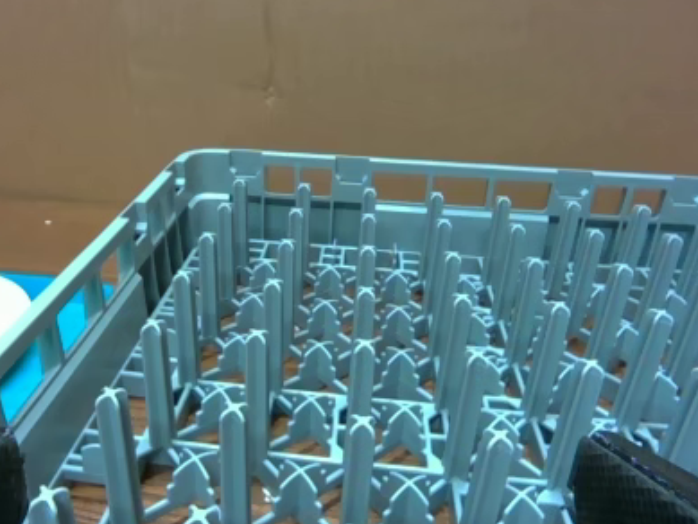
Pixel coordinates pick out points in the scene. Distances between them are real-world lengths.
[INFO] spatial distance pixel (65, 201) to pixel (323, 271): 35.4 centimetres.
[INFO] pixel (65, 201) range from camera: 64.2 centimetres.
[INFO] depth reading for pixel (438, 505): 30.4 centimetres.
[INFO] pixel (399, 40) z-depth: 53.9 centimetres.
